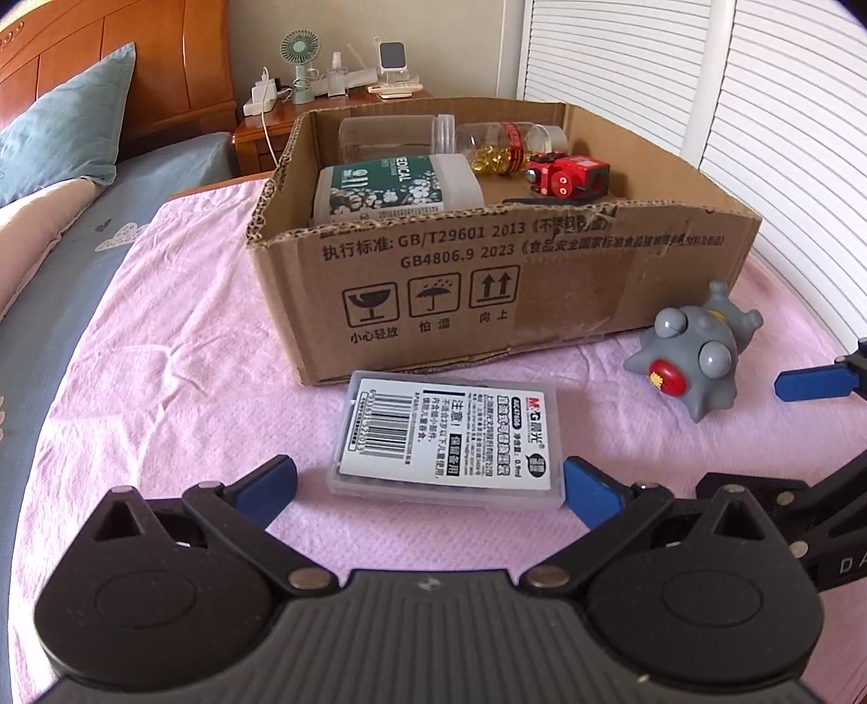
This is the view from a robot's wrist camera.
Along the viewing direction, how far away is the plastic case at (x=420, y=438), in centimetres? approximately 15.2 centimetres
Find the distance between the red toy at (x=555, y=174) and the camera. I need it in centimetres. approximately 25.7 centimetres
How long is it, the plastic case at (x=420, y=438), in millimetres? approximately 86 millimetres
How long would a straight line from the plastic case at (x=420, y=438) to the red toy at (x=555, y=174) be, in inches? approximately 8.5 inches
